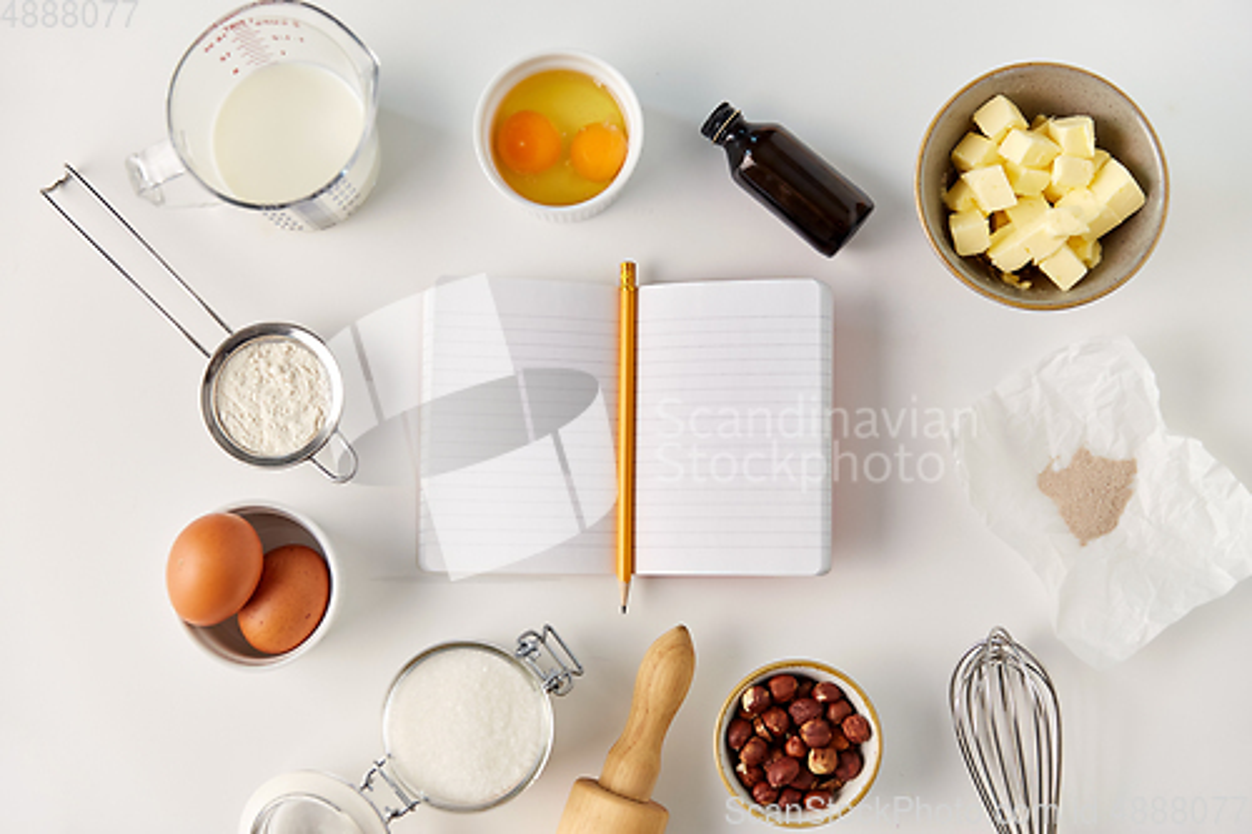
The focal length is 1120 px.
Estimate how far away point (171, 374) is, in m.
0.604
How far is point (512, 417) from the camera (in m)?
0.590
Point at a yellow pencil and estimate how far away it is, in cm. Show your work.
Pixel: (627, 424)
Edges: (624, 612), (627, 261)
Size in the image = √((627 - 624)² + (612 - 261)²) = 351 px
True size ≈ 18.3 cm
Depth = focal length × true size / size in the image = 1120 × 18.3 / 351 = 58.4 cm
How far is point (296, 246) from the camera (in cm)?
60.4
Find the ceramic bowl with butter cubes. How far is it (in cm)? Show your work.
Pixel: (1042, 186)
Edges: (922, 144), (1163, 226)
Size in the image = √((1163 - 922)² + (226 - 144)²) = 255 px
True size ≈ 12.7 cm
Depth = focal length × true size / size in the image = 1120 × 12.7 / 255 = 55.8 cm
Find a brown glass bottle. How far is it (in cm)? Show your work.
Pixel: (790, 179)
Edges: (709, 116), (855, 231)
Size in the image = √((855 - 709)² + (231 - 116)²) = 186 px
True size ≈ 9.5 cm
Depth = focal length × true size / size in the image = 1120 × 9.5 / 186 = 57.2 cm
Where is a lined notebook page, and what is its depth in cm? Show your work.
Pixel: (519, 427)
Edges: (514, 572), (522, 281)
Size in the image = √((522 - 514)² + (572 - 281)²) = 291 px
True size ≈ 15.2 cm
Depth = focal length × true size / size in the image = 1120 × 15.2 / 291 = 58.5 cm
